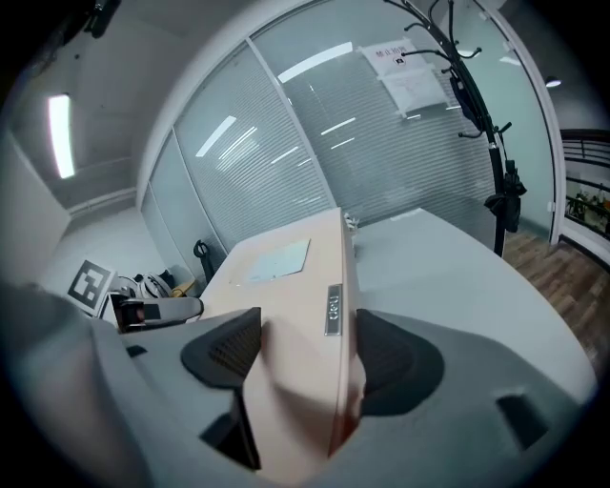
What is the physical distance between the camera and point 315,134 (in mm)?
692

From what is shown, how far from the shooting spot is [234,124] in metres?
0.78

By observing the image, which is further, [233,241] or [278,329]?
[233,241]

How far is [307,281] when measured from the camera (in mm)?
111

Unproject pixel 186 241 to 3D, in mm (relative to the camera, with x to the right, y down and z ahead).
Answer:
(-1494, 21, 1478)

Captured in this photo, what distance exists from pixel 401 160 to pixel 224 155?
1.16 meters

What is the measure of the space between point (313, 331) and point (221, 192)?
1.25 metres

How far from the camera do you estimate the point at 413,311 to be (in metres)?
0.23

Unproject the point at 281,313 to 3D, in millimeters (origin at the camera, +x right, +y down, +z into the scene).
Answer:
(-19, 56, 102)

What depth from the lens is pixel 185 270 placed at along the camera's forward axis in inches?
70.53

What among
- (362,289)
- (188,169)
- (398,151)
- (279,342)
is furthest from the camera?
(188,169)

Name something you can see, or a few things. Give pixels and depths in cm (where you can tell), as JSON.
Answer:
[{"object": "folder", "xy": [296, 287], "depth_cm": 11.1}, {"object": "small spine label", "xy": [333, 310]}]

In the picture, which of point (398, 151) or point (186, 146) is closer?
point (398, 151)

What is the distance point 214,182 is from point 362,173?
1.10 metres

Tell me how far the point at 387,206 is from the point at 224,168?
1.15m

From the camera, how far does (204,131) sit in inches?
33.61

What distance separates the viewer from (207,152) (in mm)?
925

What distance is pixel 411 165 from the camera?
60.0 centimetres
